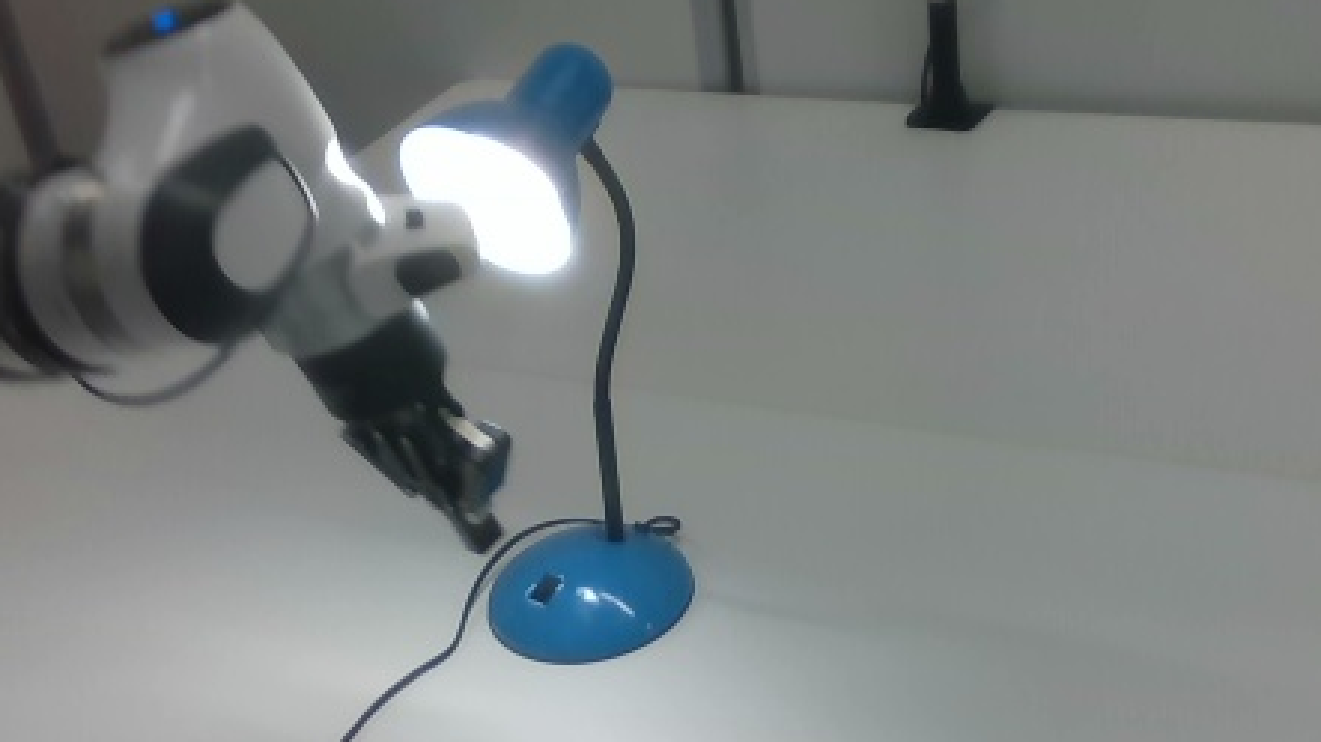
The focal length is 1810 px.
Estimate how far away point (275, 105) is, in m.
0.874
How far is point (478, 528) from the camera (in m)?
1.057
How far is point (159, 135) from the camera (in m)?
0.826
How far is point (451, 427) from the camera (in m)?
0.991
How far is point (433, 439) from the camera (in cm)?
99.6
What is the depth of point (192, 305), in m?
0.817
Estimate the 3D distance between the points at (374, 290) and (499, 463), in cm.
13.0
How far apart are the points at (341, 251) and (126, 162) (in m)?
0.126
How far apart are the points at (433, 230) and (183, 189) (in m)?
0.153
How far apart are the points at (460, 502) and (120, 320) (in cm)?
26.5
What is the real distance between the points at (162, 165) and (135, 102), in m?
0.041
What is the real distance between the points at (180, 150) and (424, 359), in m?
0.194
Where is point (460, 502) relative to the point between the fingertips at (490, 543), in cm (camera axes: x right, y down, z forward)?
-1.3, -2.5, -4.1
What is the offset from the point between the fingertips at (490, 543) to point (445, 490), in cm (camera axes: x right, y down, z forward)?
-2.0, -3.2, -5.3
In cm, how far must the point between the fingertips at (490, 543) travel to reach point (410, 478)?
7.1
